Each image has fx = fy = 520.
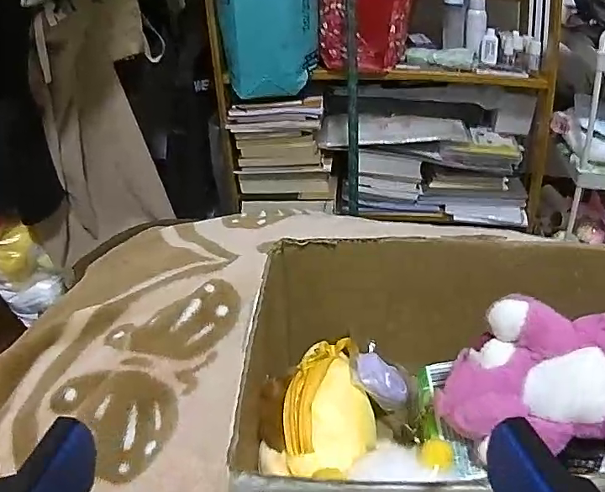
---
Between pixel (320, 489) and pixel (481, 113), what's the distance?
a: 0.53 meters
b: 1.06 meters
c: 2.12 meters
b

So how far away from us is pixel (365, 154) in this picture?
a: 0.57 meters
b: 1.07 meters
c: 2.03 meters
b

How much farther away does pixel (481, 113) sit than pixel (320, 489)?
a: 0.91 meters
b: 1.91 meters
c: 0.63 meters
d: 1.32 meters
a

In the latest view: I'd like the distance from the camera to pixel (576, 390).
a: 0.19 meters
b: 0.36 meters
a

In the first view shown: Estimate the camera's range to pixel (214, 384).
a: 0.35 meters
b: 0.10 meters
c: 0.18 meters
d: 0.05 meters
a

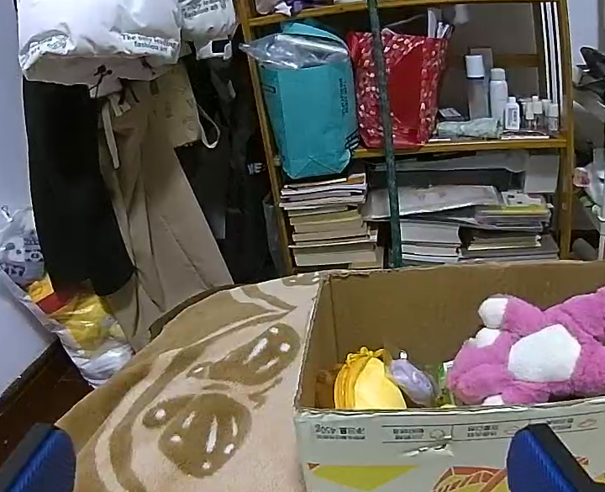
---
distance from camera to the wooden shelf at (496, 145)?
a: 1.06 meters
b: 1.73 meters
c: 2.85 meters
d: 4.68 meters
a

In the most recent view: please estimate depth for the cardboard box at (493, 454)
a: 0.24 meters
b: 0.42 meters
a

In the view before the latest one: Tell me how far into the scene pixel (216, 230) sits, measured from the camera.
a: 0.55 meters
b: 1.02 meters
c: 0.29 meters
a

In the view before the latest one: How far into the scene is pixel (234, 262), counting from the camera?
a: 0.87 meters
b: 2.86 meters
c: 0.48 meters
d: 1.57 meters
c

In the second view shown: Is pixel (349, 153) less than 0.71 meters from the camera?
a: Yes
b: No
b

